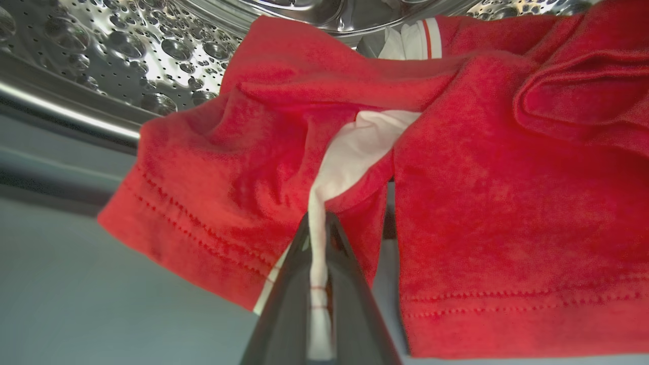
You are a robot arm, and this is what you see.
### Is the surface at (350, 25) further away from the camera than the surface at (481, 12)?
Yep

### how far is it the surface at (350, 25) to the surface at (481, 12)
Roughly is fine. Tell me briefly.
Approximately 0.16 metres.

